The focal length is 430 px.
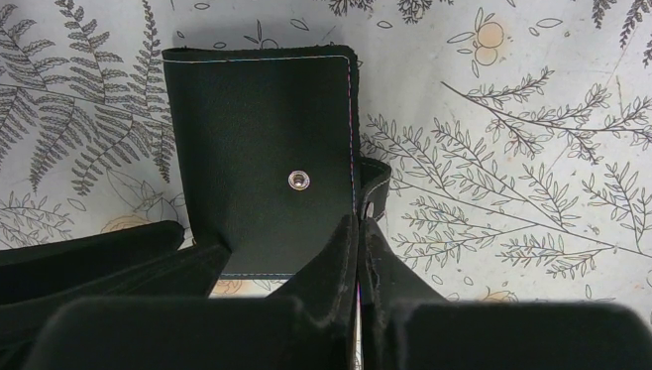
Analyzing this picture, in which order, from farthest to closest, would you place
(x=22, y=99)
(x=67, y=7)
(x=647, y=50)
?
(x=22, y=99)
(x=67, y=7)
(x=647, y=50)

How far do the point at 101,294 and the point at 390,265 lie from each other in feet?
0.34

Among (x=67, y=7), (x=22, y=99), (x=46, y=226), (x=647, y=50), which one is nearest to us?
(x=647, y=50)

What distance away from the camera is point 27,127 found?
7.89 inches

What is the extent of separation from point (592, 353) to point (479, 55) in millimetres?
152

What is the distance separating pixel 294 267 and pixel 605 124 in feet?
0.48

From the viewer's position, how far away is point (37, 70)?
0.19 meters

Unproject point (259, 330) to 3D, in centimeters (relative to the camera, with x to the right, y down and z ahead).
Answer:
(-0.5, 1.1, 3.3)

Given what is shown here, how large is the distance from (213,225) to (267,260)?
2.8 cm

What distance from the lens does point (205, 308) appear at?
0.04m

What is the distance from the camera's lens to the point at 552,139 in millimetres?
173

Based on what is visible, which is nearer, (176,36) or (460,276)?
(176,36)

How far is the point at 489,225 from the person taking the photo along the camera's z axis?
19.5 centimetres

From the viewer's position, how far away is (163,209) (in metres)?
0.21

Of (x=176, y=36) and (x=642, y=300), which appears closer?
(x=176, y=36)

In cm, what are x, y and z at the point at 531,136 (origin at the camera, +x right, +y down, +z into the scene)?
(8.7, -2.0, 17.4)

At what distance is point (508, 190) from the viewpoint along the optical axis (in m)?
0.19

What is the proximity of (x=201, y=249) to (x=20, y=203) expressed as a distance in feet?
0.34

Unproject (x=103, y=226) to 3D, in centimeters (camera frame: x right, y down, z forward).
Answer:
(-10.9, 2.0, 22.1)

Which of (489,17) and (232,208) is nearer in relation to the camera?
(489,17)

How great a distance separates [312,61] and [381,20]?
3.2 centimetres

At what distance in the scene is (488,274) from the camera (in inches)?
8.17

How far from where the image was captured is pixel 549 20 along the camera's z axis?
0.501ft
